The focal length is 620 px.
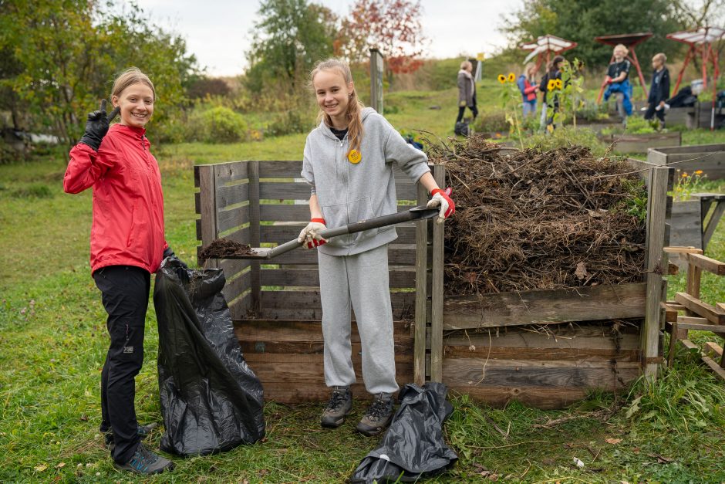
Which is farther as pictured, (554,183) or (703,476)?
(554,183)

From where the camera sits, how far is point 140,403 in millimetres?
3938

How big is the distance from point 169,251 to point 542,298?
6.90 feet

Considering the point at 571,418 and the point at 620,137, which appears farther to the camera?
the point at 620,137

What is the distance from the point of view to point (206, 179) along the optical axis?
3635 millimetres

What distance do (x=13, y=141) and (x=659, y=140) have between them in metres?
17.1

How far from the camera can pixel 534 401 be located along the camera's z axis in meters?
3.66

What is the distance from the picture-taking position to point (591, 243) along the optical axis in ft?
11.7

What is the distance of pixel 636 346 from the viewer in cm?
364

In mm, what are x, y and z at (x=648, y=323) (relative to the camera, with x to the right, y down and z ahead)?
(1626, 461, 3543)

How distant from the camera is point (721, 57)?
2644 centimetres

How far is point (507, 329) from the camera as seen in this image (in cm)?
362

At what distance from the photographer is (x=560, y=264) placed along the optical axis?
361cm

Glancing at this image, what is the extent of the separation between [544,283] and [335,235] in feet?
4.09

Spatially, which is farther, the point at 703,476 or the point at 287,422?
the point at 287,422

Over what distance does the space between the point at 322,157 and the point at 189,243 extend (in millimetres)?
5052

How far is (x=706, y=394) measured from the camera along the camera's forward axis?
3.55 metres

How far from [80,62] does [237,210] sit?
11.7 metres

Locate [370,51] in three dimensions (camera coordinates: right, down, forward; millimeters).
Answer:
(92, -2171, 7098)

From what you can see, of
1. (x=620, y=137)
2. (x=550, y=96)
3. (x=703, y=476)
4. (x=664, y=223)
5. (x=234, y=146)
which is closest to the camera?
(x=703, y=476)

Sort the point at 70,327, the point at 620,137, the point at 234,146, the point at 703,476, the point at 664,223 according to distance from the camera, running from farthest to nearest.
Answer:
the point at 234,146
the point at 620,137
the point at 70,327
the point at 664,223
the point at 703,476

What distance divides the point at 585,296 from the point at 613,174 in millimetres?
879

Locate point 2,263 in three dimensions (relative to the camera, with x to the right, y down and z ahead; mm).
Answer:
(-4430, 266, 7668)
